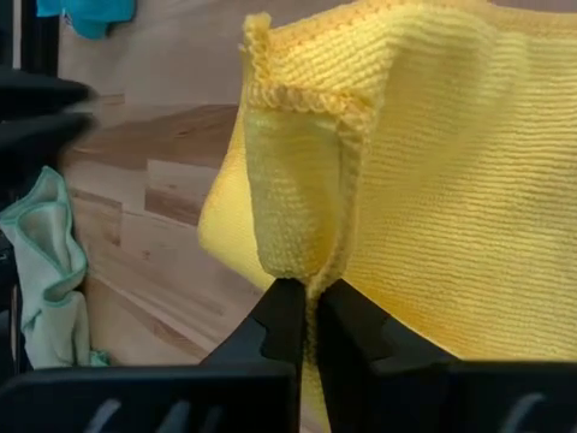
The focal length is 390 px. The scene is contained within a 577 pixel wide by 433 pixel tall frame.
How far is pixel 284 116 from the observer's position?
0.09m

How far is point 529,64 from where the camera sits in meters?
0.14

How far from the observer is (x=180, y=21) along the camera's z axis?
29.2 centimetres

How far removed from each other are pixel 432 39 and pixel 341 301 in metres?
0.08

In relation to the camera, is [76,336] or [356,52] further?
[76,336]

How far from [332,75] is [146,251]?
11.12 inches

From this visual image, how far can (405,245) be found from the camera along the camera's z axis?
16.0 centimetres

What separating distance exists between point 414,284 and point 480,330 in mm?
31

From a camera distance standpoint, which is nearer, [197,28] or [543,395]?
[543,395]

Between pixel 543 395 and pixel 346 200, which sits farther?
pixel 346 200

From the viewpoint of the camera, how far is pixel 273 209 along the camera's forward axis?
9.4 centimetres

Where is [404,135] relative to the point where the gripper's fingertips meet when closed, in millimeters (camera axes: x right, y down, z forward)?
(34, -47, 26)

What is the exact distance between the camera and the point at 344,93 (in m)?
0.09

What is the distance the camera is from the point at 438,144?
5.72 inches

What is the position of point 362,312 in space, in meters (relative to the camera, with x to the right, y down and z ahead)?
(0.014, 0.019, 0.077)

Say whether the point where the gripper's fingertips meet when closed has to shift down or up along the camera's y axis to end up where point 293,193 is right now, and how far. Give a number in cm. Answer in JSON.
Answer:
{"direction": "up", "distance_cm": 2.4}

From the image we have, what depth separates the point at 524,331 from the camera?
152 mm

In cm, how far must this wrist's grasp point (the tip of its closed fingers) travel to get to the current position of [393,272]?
6.4

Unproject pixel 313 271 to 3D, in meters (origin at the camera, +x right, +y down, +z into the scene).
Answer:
(0.006, 0.014, 0.097)

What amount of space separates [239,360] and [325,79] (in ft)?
0.21

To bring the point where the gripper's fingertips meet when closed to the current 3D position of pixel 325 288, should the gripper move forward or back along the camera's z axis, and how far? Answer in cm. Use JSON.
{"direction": "back", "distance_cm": 2.0}

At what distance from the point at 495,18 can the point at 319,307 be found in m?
0.13

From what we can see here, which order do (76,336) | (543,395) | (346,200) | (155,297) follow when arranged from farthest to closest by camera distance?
(76,336) → (155,297) → (346,200) → (543,395)

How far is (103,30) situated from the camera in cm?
35.9

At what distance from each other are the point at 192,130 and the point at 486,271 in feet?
0.70

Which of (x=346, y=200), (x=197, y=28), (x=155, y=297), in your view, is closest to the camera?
(x=346, y=200)

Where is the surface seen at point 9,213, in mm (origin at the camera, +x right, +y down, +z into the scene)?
(-323, -3, 431)
